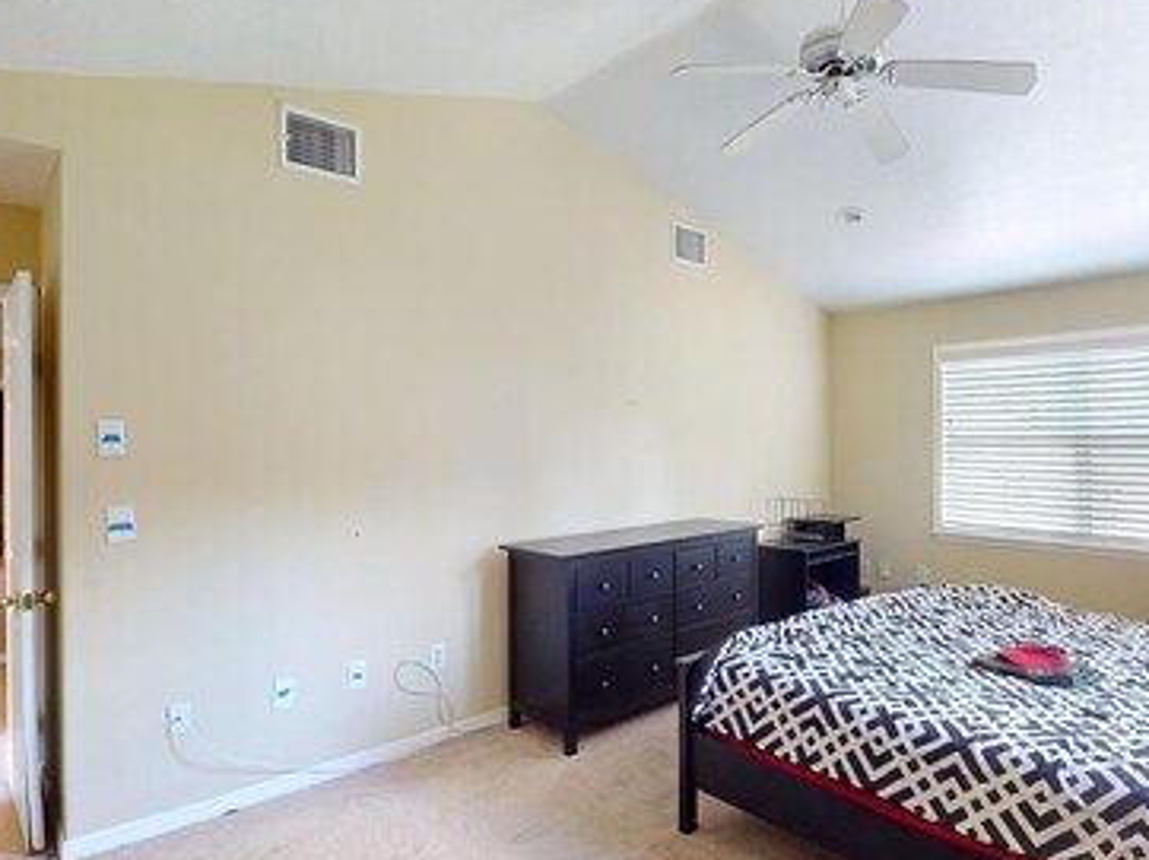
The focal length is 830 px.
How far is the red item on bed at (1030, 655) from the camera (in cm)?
288.9
